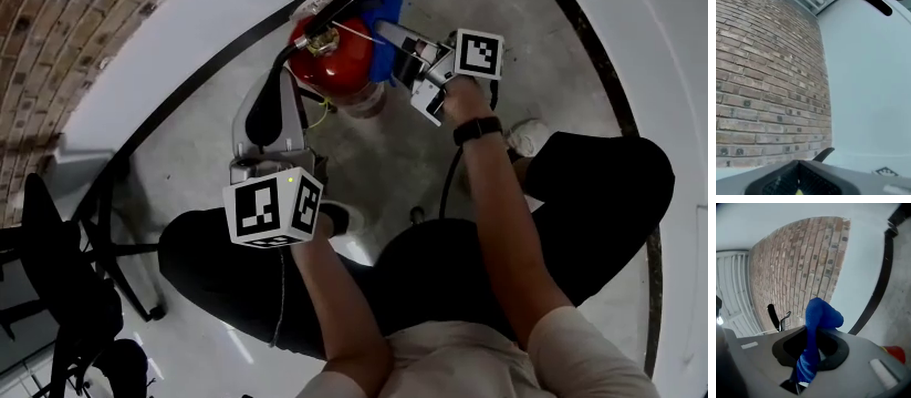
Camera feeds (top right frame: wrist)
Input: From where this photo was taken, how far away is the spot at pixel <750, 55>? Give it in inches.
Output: About 19.1 inches.
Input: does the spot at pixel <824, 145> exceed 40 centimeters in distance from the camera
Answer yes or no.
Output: Yes.
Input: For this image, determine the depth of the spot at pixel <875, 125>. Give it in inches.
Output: I'd say 28.5 inches.
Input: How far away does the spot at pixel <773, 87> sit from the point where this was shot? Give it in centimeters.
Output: Somewhere near 55.3 centimeters.
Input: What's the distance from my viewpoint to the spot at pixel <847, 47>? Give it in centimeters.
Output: About 109.6 centimeters.
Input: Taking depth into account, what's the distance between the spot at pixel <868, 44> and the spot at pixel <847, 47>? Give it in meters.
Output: Just about 0.231 meters.
